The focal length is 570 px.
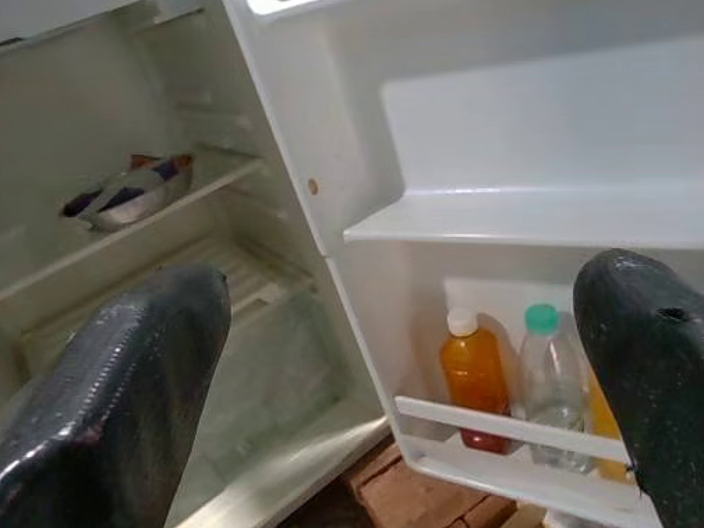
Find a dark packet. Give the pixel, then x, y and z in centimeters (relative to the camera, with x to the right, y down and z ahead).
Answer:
(131,191), at (-23.8, -7.8, 61.5)

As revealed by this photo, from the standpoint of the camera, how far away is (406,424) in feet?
2.070

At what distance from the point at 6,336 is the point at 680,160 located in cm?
82.3

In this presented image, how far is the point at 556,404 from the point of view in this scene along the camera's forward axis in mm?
546

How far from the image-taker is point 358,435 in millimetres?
801

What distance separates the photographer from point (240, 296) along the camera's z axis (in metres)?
0.751

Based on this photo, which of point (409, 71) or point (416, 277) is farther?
point (416, 277)

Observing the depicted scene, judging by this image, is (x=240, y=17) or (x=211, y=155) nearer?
(x=240, y=17)

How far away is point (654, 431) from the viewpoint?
76 mm

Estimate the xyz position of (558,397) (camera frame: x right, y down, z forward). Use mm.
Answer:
(200, 131, 543)

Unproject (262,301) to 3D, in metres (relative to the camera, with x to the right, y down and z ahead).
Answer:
(-0.116, 0.049, 0.733)

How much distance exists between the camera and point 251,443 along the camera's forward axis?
2.592ft

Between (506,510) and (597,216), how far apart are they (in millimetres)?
551

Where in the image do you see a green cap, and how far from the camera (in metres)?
[541,319], 0.507 metres

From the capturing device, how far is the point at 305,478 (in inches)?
30.25

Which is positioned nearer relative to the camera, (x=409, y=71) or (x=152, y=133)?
(x=409, y=71)

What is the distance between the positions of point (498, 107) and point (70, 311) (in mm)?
699

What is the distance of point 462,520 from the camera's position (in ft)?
2.476

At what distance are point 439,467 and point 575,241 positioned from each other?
1.170 ft
